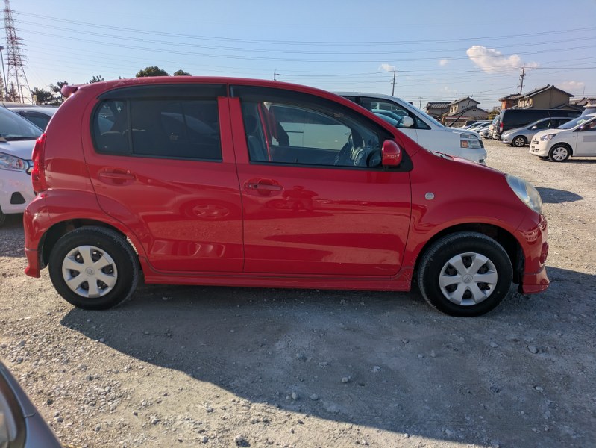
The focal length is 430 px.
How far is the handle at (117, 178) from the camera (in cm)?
265.9
